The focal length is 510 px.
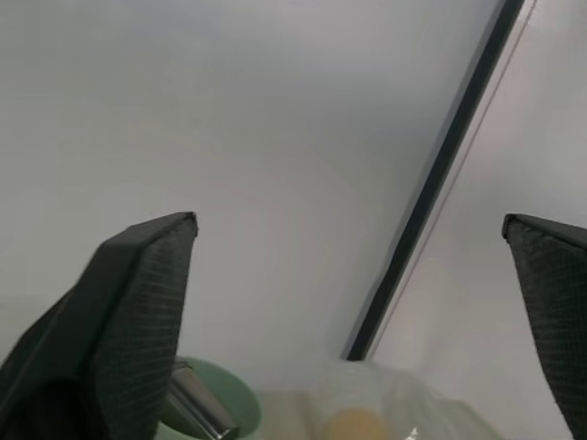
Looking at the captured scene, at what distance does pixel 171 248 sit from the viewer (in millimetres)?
91

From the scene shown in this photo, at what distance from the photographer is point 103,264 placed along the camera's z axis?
7.6 centimetres

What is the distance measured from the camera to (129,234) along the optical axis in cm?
8.6

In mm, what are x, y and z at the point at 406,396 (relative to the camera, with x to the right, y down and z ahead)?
(138, 216, 630)

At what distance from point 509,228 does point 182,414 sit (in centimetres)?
44.8

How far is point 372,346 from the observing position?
1013 mm

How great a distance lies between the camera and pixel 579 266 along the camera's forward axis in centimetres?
7.8

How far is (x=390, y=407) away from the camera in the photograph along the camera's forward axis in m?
0.60

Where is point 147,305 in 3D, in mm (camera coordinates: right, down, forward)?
(-22, 13, 78)

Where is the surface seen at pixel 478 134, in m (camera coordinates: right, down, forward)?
(0.342, -0.159, 0.927)

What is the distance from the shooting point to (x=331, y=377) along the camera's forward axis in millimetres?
607

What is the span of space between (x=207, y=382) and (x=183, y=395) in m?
0.04

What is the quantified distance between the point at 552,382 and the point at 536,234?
26 millimetres

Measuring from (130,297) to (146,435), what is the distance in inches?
0.90

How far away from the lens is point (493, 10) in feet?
2.88

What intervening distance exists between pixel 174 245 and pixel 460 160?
0.91m

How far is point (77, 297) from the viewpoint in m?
0.07
